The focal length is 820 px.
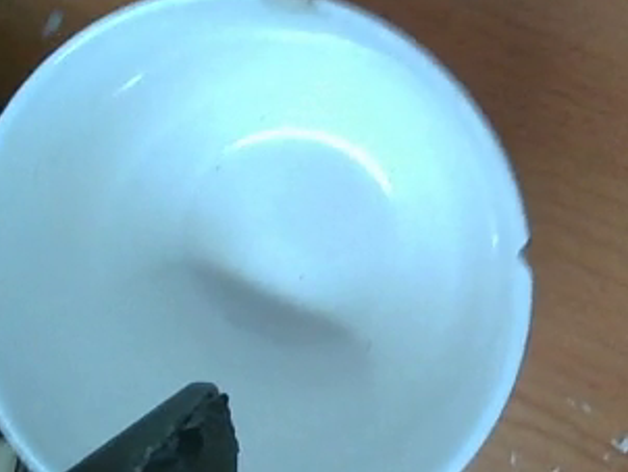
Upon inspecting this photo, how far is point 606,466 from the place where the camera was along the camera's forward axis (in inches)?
8.86

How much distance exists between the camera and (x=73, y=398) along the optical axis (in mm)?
194

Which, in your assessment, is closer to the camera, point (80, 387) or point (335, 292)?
point (80, 387)

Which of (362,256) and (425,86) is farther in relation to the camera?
(362,256)

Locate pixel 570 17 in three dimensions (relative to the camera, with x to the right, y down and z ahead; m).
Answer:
(0.069, -0.059, 0.209)

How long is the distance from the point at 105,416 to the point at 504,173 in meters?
0.106

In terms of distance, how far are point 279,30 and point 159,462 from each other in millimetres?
114

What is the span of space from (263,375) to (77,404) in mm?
46

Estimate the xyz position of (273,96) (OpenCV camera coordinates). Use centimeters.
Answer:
(-1.0, -3.5, 20.5)

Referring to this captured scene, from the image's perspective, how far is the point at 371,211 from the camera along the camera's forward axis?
220mm

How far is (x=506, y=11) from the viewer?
0.696 feet

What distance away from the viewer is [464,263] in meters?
0.191

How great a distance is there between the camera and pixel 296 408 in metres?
0.211

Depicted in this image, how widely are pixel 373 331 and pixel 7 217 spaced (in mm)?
92

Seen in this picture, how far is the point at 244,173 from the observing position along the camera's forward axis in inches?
8.79

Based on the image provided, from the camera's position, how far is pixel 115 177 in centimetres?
20.6

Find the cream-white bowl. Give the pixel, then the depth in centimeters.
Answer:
(242, 273), 22.8 centimeters

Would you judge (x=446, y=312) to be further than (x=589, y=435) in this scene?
No
